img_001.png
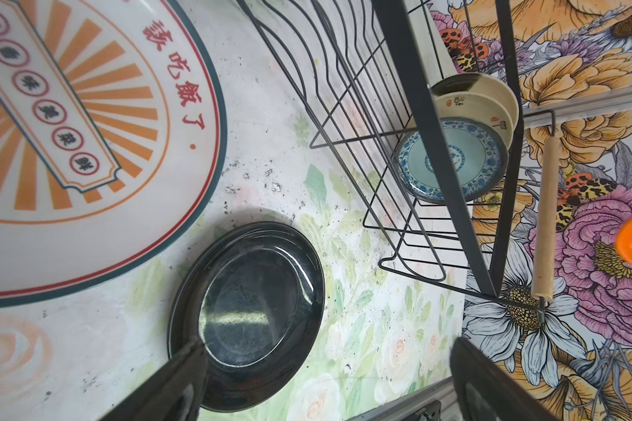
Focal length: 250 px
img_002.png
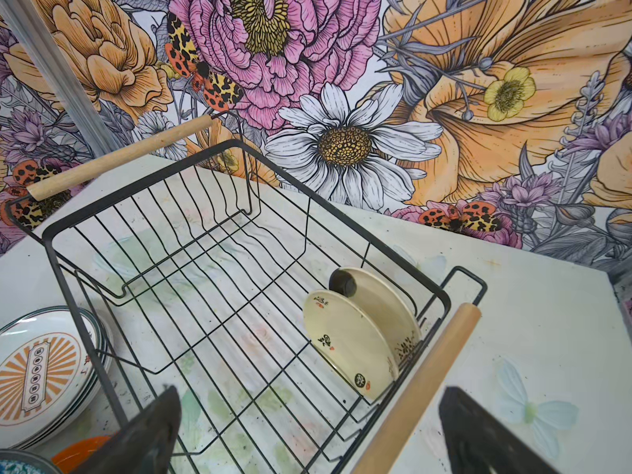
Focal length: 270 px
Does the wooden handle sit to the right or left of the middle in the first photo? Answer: right
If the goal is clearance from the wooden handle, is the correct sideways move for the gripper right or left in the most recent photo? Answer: right
